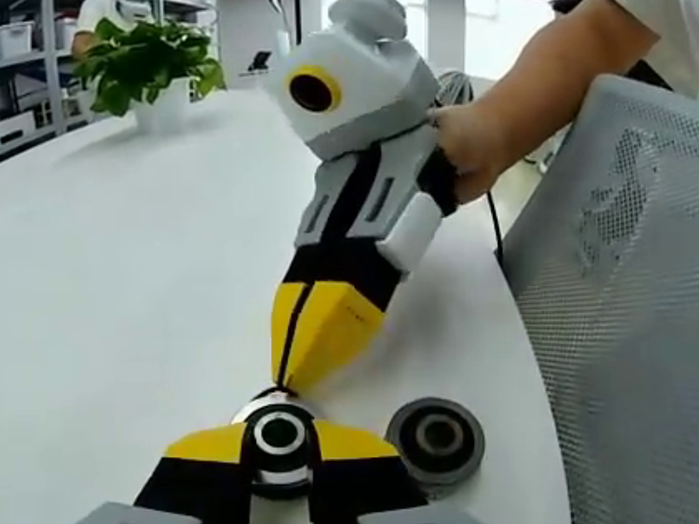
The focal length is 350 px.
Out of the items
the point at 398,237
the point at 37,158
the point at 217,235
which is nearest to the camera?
the point at 398,237

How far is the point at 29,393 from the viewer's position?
0.126 m

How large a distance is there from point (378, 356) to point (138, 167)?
19.17 inches

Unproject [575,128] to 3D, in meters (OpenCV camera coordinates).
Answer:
(0.192, -0.108, 0.236)

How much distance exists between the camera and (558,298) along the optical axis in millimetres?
216

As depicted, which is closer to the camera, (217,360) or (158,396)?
(158,396)

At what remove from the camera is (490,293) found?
239mm

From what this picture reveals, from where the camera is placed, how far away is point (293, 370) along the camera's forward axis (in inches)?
5.52

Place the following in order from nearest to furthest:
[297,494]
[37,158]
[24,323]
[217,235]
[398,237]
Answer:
[297,494] < [398,237] < [24,323] < [217,235] < [37,158]

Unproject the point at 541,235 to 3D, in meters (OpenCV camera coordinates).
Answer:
(0.154, -0.021, 0.252)

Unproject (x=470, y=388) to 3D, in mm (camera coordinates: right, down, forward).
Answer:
(64, 64, 168)

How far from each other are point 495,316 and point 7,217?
1.935 feet

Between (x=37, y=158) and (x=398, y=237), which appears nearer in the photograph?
(x=398, y=237)

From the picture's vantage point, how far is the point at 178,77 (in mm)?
630

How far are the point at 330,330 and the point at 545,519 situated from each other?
0.428 ft

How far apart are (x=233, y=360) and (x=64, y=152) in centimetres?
84.2

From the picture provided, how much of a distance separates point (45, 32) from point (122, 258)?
234.1cm

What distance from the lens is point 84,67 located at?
0.498m

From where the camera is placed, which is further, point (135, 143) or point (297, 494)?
point (135, 143)

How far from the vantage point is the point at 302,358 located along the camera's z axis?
0.140m

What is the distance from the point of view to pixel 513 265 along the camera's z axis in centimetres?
27.2

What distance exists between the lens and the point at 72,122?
1699mm

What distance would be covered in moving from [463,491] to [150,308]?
20.7 cm
